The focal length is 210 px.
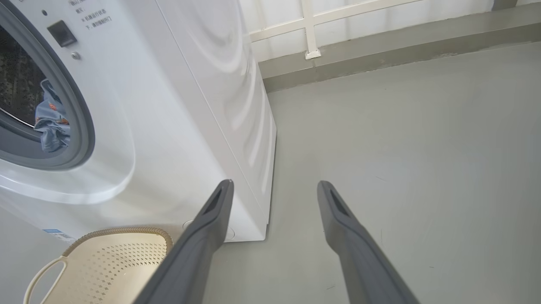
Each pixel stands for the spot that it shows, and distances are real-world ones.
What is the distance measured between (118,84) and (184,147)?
99 millimetres

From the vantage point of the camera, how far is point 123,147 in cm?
29.7

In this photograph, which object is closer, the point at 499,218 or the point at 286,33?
the point at 499,218

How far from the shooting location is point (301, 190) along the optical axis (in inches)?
20.44

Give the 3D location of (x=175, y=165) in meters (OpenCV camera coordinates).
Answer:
(-0.131, 0.019, 0.292)

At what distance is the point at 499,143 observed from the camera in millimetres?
456

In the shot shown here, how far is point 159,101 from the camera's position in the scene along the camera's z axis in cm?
22.7

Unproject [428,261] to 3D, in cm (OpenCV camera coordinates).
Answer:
(26.0, 17.9, 33.6)

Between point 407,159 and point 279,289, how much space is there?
0.406 meters

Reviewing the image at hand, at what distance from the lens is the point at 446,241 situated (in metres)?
0.349

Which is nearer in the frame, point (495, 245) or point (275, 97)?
point (495, 245)

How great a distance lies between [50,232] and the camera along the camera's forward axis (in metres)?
0.501

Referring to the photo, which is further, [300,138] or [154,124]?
[300,138]

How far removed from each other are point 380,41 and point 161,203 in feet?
3.354

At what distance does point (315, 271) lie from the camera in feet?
1.228

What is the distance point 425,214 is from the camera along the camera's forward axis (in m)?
0.393

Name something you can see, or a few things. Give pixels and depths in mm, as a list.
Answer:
- small blue label (57,234): 505 mm
- pale wall (380,23): 928 mm

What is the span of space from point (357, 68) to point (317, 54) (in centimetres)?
18.3
